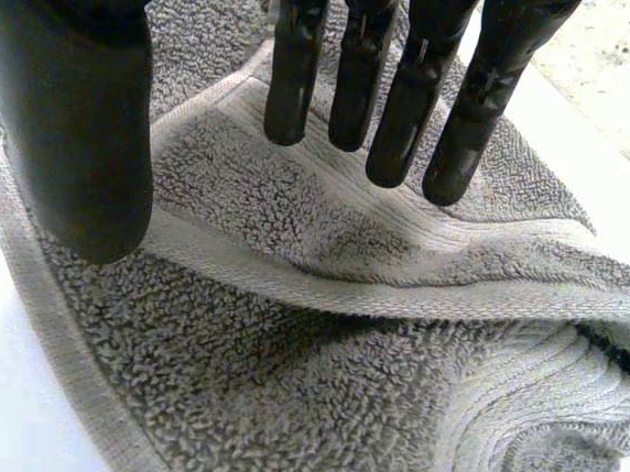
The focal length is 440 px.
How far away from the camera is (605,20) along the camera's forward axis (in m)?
0.52

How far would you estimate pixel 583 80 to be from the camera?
54.9 centimetres

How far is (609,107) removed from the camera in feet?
1.77

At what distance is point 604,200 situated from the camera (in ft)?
1.56

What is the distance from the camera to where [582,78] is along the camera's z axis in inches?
21.63

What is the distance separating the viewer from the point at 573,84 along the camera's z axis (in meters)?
0.56

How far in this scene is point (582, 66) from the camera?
1.790ft

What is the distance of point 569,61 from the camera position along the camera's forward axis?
0.55 metres
